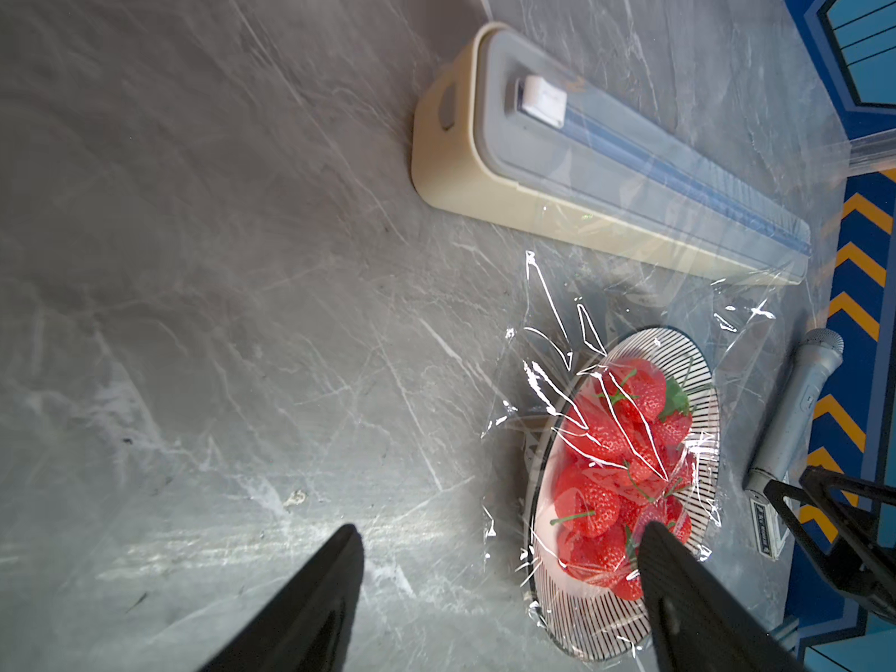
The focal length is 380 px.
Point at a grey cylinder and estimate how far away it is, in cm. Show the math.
Position in the image: (816, 359)
Edges: (750, 495), (831, 330)
Size in the image = √((831 - 750)² + (495 - 330)²) = 184 px
Physical size ≈ 22.7 cm
Depth = focal length · physical size / size in the image = 380 · 22.7 / 184 = 46.9 cm
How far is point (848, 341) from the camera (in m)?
0.620
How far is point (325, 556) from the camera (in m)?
0.079
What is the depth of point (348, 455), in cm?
17.2
